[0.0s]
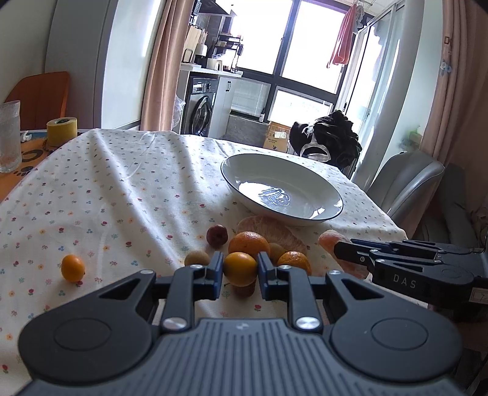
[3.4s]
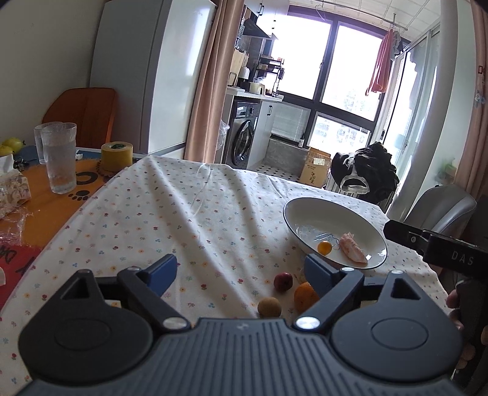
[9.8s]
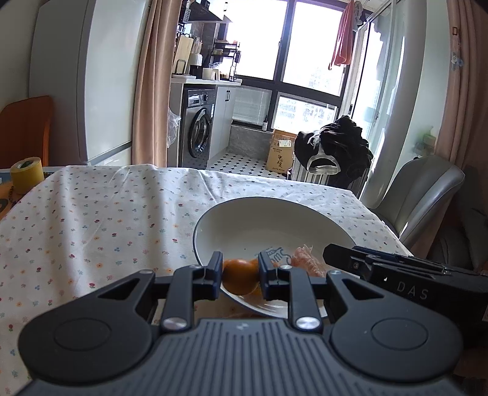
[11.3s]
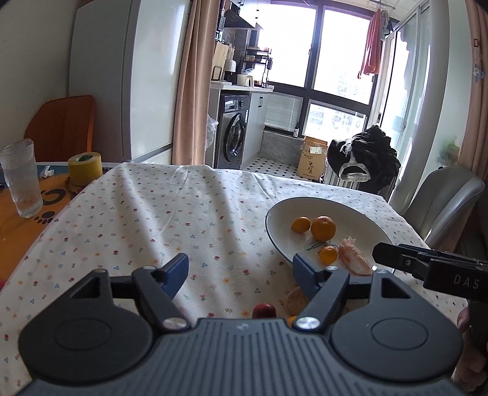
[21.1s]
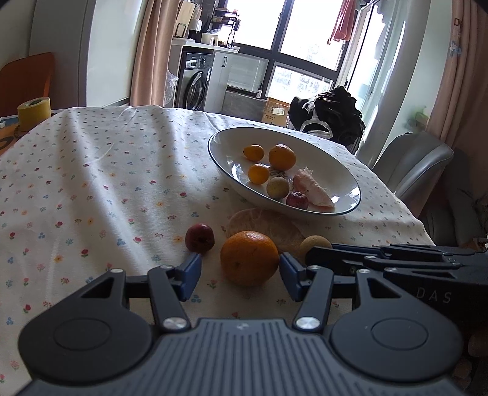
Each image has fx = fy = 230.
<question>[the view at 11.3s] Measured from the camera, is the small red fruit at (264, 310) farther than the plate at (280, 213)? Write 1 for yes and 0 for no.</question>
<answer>0</answer>
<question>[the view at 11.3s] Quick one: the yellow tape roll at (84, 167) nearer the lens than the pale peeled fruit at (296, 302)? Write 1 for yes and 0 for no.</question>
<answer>0</answer>
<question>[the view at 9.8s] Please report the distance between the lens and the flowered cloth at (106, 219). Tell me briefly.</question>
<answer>Approximately 292 mm.</answer>
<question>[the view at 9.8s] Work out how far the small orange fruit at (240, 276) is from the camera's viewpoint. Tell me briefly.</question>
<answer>129 mm from the camera.</answer>
